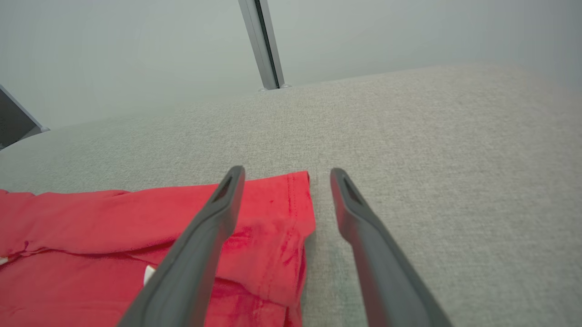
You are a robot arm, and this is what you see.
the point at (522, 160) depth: 0.165 m.
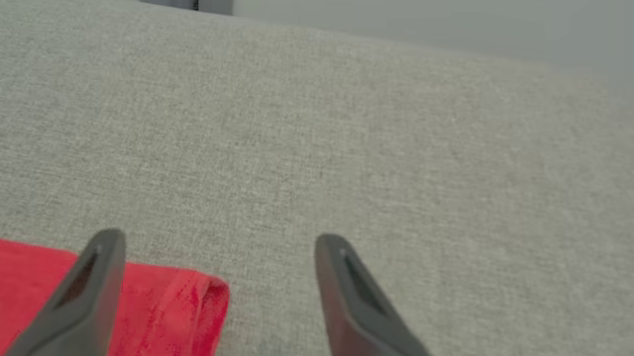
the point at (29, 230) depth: 0.152 m.
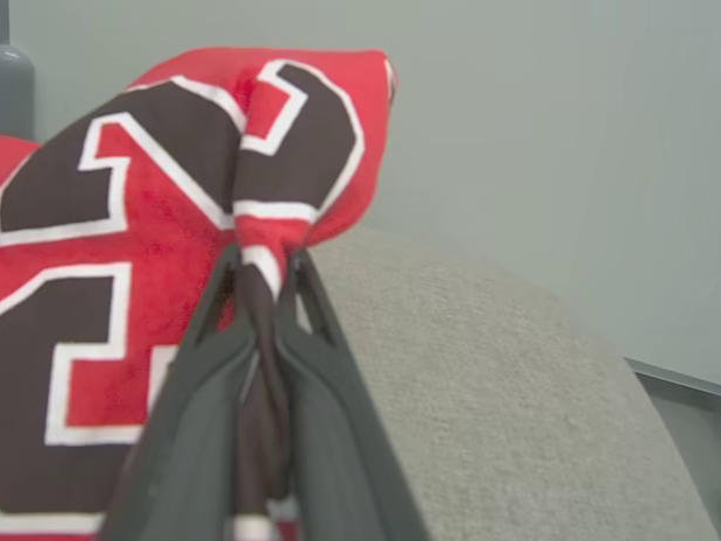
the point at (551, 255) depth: 0.656 m.
